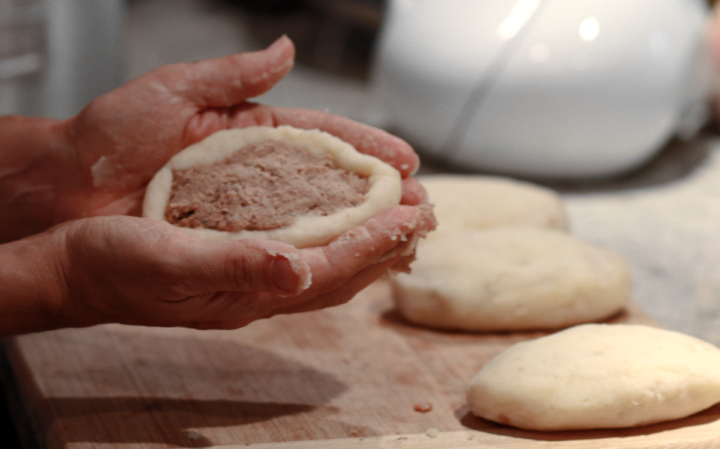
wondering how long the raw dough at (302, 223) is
0.121 metres

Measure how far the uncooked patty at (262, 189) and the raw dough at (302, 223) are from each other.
0.031 metres

